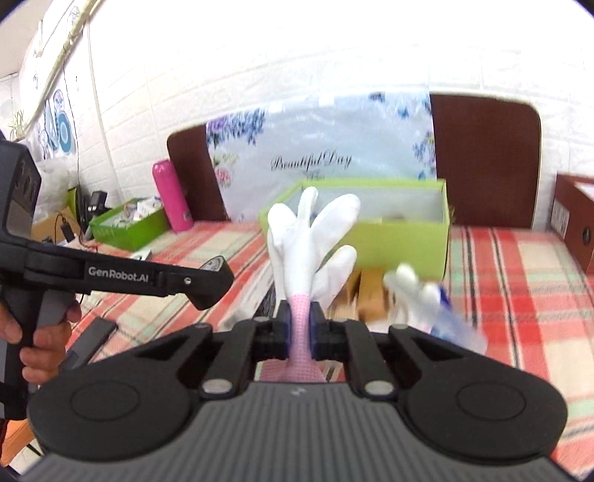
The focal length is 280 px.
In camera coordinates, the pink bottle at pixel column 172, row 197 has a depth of 26 in.
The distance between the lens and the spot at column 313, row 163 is 20 in.
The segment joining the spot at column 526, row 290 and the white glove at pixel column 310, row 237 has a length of 13 in.
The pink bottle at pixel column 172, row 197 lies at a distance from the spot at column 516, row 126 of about 30 in.
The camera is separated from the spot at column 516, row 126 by 13 in.
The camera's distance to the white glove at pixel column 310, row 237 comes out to 7 in.
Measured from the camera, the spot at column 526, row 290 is 11 in away.
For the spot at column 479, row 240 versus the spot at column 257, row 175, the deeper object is the spot at column 257, row 175.
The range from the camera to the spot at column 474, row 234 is 16 in.
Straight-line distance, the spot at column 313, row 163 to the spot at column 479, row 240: 13 in.
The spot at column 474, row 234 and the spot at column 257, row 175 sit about 18 in from each other.
